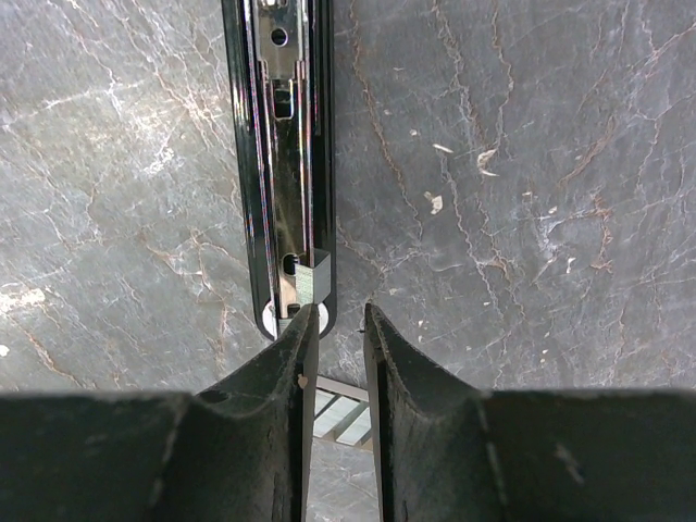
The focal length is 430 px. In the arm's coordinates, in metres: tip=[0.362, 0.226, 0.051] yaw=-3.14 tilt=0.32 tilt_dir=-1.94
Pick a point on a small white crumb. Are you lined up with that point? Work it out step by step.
Small white crumb: pixel (484, 157)
Going straight down, the gripper lands at: (334, 287)
Error right in the picture ≈ 0.060 m
Error up in the picture ≈ 0.042 m
Picture right, in the arm's axes = (cos(yaw), sin(yaw)) = (cos(-3.14), sin(-3.14)) = (-1.000, -0.002)
Picture up, in the arm's axes = (-sin(yaw), cos(yaw)) = (0.002, -1.000)
Move = error right × picture right + error up × picture up = 0.060 × (-1.000, -0.002) + 0.042 × (0.002, -1.000) = (-0.060, -0.042) m
New position = tip + move = (0.362, 0.226) + (-0.060, -0.042) = (0.302, 0.184) m
Length of the move = √((-0.060)² + (-0.042)²) = 0.073 m
Lined up (within 0.02 m)? 0.073 ≥ 0.02, so no
